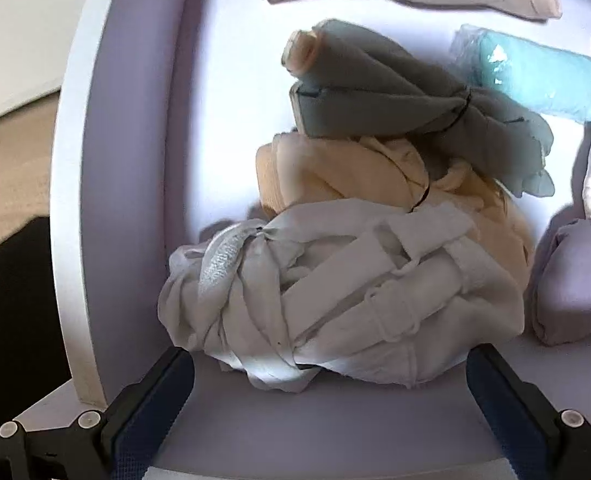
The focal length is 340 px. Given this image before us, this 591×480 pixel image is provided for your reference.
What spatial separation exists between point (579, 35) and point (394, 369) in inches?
10.39

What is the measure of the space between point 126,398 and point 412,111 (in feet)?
0.438

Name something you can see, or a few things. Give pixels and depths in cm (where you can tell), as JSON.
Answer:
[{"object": "crumpled white-grey garment", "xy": [336, 295], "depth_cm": 9.5}, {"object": "lilac roll", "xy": [586, 279]}, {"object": "teal roll", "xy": [537, 80]}, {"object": "white drawer", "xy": [80, 174]}]

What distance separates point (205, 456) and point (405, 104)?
13.5 centimetres

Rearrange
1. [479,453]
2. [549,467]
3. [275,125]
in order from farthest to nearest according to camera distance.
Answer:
[275,125] > [479,453] > [549,467]

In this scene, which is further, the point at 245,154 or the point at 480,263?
the point at 245,154

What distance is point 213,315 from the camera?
0.107 metres

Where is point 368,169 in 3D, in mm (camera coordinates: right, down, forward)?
(26, -26, 119)

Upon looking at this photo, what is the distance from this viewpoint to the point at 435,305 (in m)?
0.091

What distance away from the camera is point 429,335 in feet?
0.314

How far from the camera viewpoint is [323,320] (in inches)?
3.78

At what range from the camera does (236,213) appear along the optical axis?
0.545 feet

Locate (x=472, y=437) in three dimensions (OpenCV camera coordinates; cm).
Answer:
(5.1, 5.9, 7.7)

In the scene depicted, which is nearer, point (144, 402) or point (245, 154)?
point (144, 402)

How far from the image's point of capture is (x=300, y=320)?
0.097 metres

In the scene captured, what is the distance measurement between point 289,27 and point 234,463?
19.8cm

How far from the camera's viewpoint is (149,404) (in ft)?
0.258

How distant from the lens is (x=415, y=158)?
12.1cm
